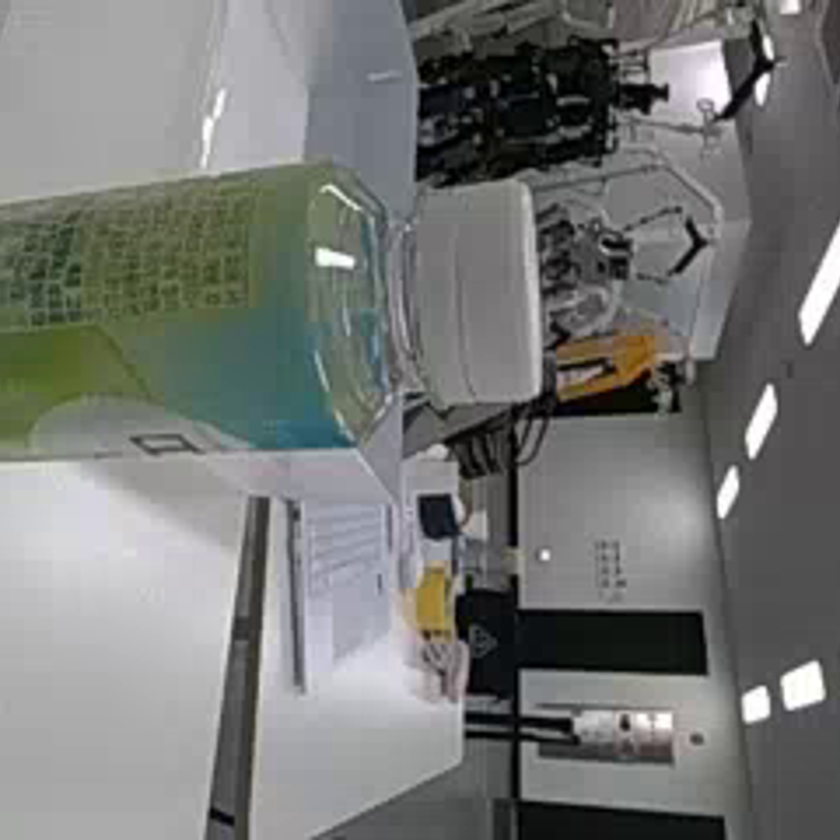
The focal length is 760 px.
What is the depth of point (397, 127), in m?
0.541
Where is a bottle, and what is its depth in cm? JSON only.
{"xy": [169, 320], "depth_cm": 12.8}
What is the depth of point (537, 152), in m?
3.110
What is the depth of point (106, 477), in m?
0.312
